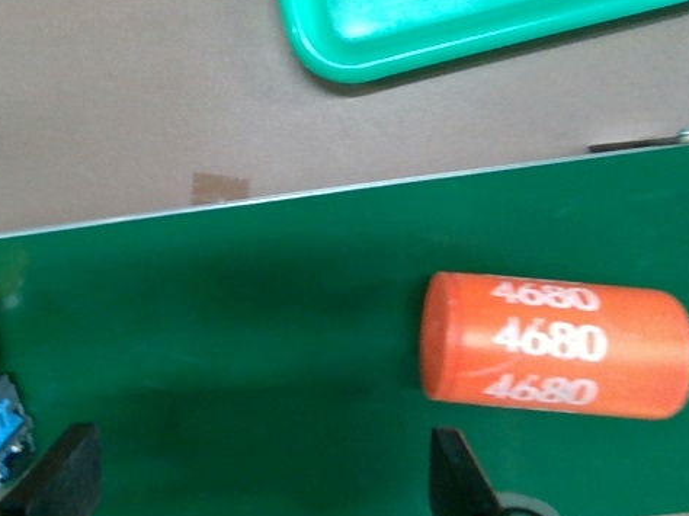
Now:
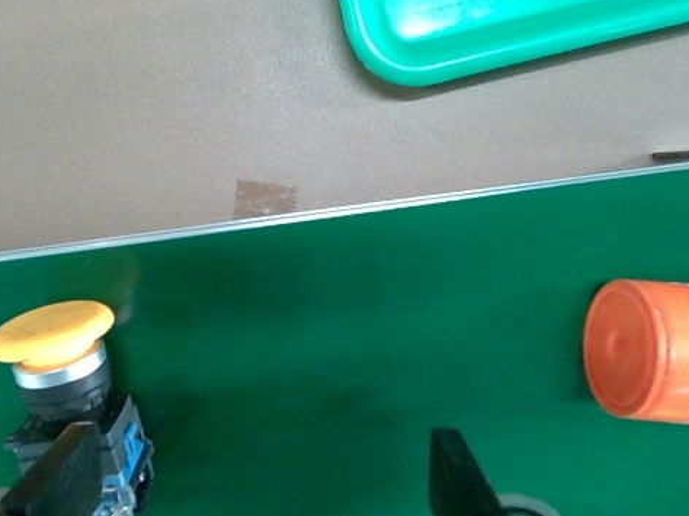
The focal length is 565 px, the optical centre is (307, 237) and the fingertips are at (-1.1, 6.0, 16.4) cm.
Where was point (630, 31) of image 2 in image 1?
[560, 27]
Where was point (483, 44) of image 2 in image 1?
[417, 42]
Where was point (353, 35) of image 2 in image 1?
[292, 36]
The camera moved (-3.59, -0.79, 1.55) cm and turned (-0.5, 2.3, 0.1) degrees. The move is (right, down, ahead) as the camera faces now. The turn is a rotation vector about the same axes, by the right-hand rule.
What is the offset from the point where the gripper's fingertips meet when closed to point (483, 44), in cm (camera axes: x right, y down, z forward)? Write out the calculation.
Match in image 1: (417, 42)
Lens distortion: small
Without the rotation = (417, 42) rotated by (0.5, -2.3, -0.1) degrees = (394, 38)
Disparity in x = 394 - 483 = -89 px
Pixels from centre = 394 - 307 = 87 px
Depth = (focal length * move right - pixels from centre * move ahead) / disparity = (565 * (-3.59) - 87 * 1.55) / (-89) = (-2028.35 - 134.85) / (-89) = -2163.2 / (-89) = 24.3 cm
Right of the camera = (x - centre x) * depth / focal length = (483 - 307) * 24.3 / 565 = 7.6 cm
Down from the camera = (y - centre y) * depth / focal length = (44 - 237) * 24.3 / 565 = -8.3 cm
From the fingertips = (right, down, depth) - fingertips = (7.6, -8.3, 24.3) - (-1.1, 6.0, 16.4) = (8.7, -14.3, 7.9) cm
Is that point where the fingertips would close? no
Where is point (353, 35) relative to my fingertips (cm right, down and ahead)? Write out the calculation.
Match in image 1: (292, 36)
Lens distortion: small
Without the rotation = (292, 36) rotated by (0.5, -2.3, -0.1) degrees = (269, 30)
Disparity in x = 269 - 353 = -84 px
Pixels from centre = 269 - 307 = -38 px
Depth = (focal length * move right - pixels from centre * move ahead) / disparity = (565 * (-3.59) - (-38) * 1.55) / (-84) = (-2028.35 - (-58.9)) / (-84) = -1969.45 / (-84) = 23.4 cm
Right of the camera = (x - centre x) * depth / focal length = (353 - 307) * 23.4 / 565 = 1.9 cm
Down from the camera = (y - centre y) * depth / focal length = (35 - 237) * 23.4 / 565 = -8.4 cm
From the fingertips = (right, down, depth) - fingertips = (1.9, -8.4, 23.4) - (-1.1, 6.0, 16.4) = (3.0, -14.4, 7.0) cm
Is that point where the fingertips would close? no
